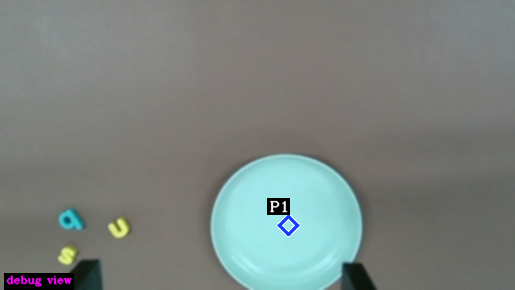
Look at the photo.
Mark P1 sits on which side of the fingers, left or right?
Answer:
right
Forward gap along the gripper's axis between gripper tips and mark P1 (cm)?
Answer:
about 38.0 cm
